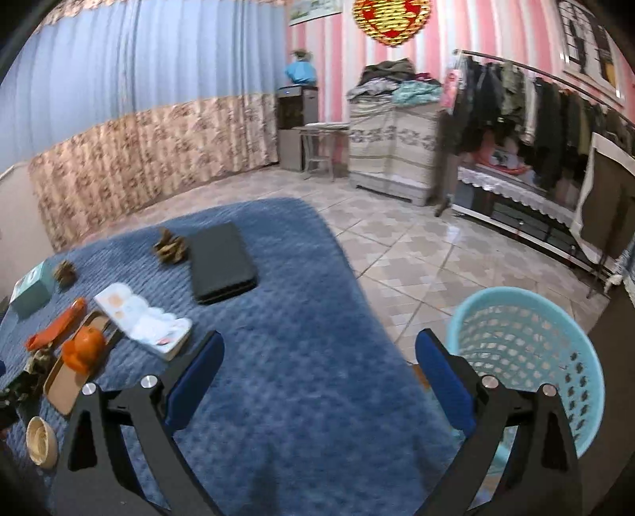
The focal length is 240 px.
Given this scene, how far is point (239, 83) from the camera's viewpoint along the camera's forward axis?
2086 mm

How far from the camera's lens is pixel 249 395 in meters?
0.168

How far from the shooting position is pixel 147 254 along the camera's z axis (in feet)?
1.088

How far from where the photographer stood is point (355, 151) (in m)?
1.972

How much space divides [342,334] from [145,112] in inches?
100.87

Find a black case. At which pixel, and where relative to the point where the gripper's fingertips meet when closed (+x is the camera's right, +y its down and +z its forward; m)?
[220,262], offset (-0.125, -0.034, 0.164)

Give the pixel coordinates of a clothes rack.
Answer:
(536, 103)

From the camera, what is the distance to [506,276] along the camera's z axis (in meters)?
1.084

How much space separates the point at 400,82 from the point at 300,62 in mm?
1341

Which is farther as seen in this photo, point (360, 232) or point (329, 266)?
point (360, 232)

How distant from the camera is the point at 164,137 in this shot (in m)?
1.825

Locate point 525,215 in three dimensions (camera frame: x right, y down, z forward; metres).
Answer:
(1.544, -0.339, 1.320)

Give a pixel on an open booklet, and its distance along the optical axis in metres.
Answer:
(143, 318), 0.225 metres

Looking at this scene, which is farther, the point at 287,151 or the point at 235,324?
the point at 287,151

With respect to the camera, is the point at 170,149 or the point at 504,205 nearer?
the point at 504,205

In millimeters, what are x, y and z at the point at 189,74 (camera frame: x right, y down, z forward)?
(-1287, -1859, 1648)

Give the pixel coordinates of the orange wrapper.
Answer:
(58, 324)

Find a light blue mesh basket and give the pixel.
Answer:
[528, 357]

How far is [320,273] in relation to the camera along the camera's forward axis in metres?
0.293

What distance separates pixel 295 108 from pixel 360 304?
9.093ft

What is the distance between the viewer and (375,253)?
1.272 m

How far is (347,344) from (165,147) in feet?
8.446
